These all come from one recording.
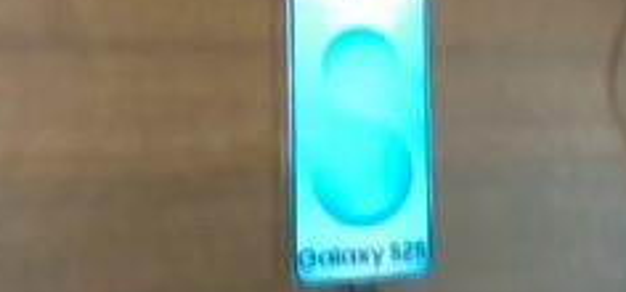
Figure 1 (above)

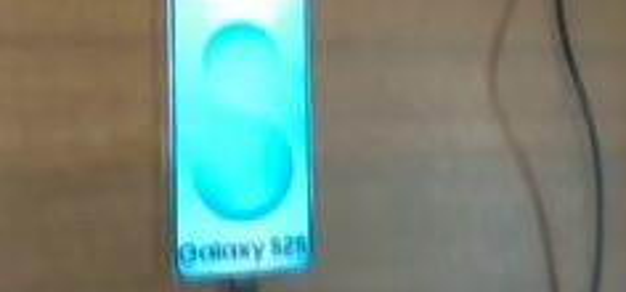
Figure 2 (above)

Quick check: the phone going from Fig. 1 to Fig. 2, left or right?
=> Left
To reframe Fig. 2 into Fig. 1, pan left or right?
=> Left
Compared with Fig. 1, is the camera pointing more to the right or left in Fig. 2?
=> Right
